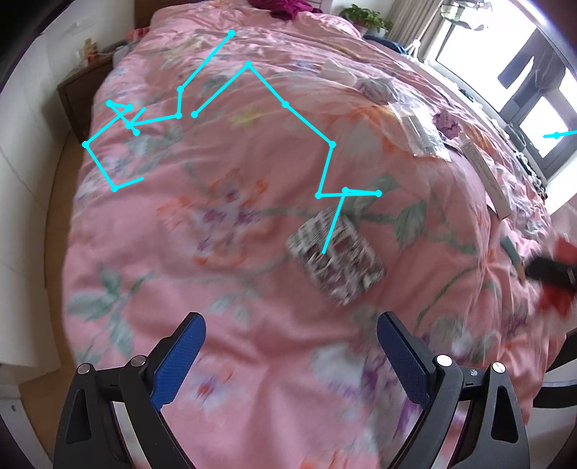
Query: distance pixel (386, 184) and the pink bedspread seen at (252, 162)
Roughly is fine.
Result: 5 inches
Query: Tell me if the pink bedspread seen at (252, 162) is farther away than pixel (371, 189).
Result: yes
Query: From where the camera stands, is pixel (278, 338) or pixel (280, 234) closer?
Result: pixel (278, 338)
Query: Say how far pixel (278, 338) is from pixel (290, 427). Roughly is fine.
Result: 3 inches
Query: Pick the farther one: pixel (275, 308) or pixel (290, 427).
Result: pixel (275, 308)
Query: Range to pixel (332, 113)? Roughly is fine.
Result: 8 inches
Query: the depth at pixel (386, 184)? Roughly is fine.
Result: 7 inches
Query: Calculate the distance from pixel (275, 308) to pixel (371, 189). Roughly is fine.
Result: 5 inches
